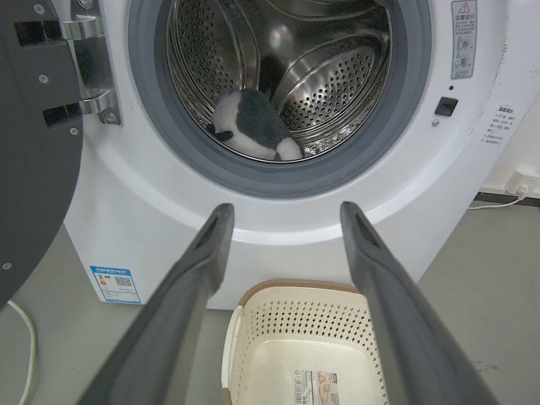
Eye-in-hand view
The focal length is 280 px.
[request] Depth reading at point (527, 161)? I need it in cm.
[reply] 92.0
[request] Depth reading at point (241, 258)? I need it in cm.
[reply] 46.6
[request] Depth reading at point (498, 372)? I need it in cm.
[reply] 53.1
[request] Depth reading at point (57, 143)? I need it in cm.
[reply] 28.7
